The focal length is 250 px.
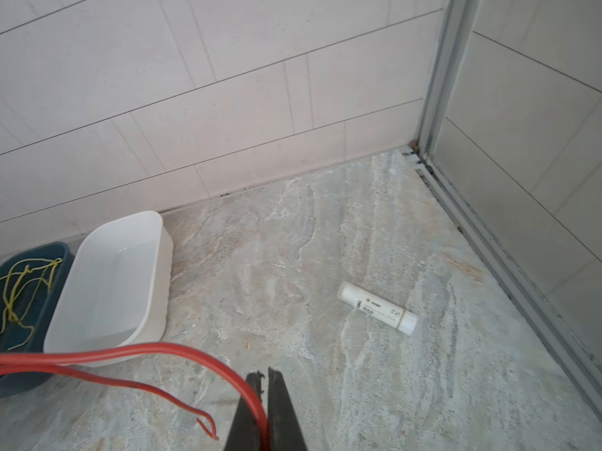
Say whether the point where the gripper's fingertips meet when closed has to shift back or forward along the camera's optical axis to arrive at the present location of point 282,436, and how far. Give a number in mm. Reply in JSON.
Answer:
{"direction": "back", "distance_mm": 29}

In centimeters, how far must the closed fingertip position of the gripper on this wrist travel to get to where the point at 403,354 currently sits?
27.8

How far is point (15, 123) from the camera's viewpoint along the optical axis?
0.375 meters

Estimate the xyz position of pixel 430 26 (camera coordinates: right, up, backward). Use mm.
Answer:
(190, 281, -438)

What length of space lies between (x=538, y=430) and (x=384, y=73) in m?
0.478

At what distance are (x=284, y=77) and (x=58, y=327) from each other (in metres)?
0.506

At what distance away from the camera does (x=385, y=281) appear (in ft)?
1.232

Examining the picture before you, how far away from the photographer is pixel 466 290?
356mm

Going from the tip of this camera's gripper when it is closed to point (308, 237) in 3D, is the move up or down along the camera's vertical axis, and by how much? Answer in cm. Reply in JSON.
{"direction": "up", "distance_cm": 3.5}

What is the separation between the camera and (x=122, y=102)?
15.64 inches

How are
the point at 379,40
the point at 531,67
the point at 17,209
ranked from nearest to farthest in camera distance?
the point at 531,67 < the point at 379,40 < the point at 17,209

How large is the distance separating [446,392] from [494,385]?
0.049 meters

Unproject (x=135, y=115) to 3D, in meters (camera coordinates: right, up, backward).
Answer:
(-0.290, 0.179, -0.416)

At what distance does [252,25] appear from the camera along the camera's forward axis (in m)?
0.378

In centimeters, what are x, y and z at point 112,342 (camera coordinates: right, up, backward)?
(-30.3, -17.5, -35.7)

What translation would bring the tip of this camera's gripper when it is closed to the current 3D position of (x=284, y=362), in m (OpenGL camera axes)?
(-0.009, -0.111, -0.231)

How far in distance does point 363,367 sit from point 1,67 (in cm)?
63.7

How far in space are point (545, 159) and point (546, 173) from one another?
0.016 meters

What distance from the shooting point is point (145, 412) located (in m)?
0.295

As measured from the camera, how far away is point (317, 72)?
1.450ft

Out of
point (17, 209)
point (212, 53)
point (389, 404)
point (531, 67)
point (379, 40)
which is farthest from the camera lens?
point (17, 209)

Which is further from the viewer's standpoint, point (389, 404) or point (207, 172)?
point (207, 172)

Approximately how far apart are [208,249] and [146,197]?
0.711ft

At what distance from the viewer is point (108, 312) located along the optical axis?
389mm

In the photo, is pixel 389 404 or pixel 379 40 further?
pixel 379 40

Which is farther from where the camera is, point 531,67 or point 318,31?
point 318,31

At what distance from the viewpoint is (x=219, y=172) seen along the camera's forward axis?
0.529 m
